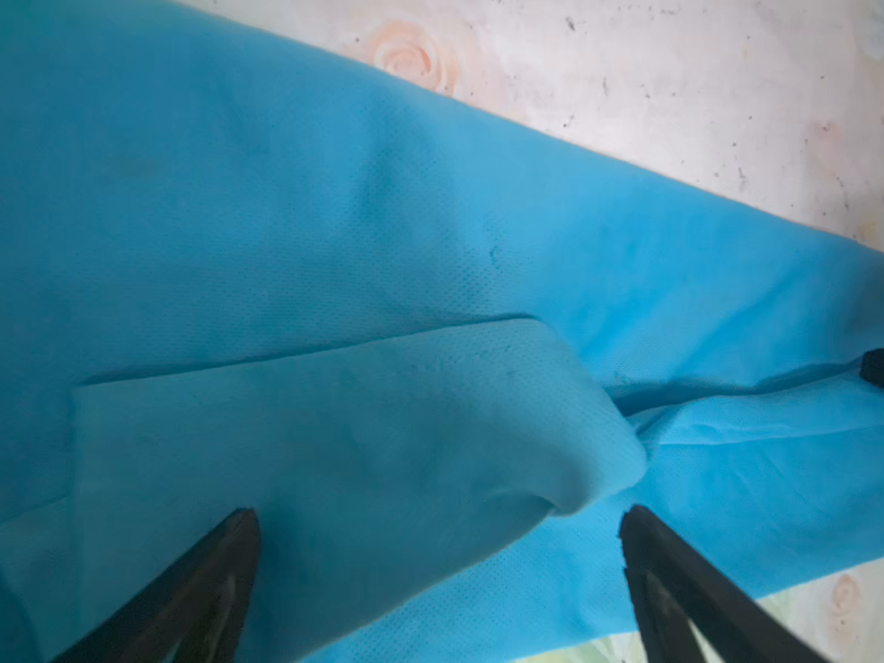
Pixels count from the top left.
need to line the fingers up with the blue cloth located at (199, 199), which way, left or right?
left
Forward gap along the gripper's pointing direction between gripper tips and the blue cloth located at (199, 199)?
approx. 52 millimetres
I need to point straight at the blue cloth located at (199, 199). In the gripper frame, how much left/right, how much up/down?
70 millimetres to the left and 68 millimetres up
